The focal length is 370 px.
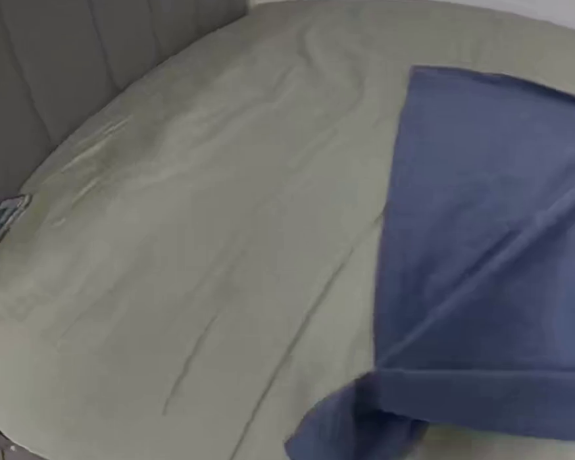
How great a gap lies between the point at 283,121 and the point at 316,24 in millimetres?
474

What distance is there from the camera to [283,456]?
15.7 centimetres

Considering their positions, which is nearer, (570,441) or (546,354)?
(570,441)

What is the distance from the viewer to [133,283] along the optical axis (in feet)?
0.862

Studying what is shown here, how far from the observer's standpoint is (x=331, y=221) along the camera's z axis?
269 millimetres

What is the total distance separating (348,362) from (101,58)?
0.650m

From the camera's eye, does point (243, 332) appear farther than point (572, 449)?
Yes

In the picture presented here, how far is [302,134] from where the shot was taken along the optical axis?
14.56 inches

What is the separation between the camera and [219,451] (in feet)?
0.541

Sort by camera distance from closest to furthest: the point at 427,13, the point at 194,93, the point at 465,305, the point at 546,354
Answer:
the point at 546,354, the point at 465,305, the point at 194,93, the point at 427,13

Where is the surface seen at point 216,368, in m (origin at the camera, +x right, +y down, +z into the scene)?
(-0.043, 0.075, 0.200)

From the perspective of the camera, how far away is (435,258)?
0.229 meters

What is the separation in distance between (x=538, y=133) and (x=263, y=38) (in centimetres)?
55.2

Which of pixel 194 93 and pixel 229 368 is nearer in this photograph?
pixel 229 368

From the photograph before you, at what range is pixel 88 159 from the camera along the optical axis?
1.461 ft

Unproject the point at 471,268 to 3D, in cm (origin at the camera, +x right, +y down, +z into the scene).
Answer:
(11.6, 2.1, 21.7)

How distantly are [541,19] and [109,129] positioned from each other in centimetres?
110.1

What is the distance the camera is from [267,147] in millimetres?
362

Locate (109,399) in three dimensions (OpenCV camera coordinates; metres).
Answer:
(-0.113, 0.093, 0.198)

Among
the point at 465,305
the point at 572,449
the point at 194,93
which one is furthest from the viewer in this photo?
the point at 194,93

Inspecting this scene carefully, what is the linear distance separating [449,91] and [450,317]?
33.2 centimetres

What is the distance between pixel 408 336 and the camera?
0.191 metres

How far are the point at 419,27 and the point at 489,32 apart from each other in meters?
0.153
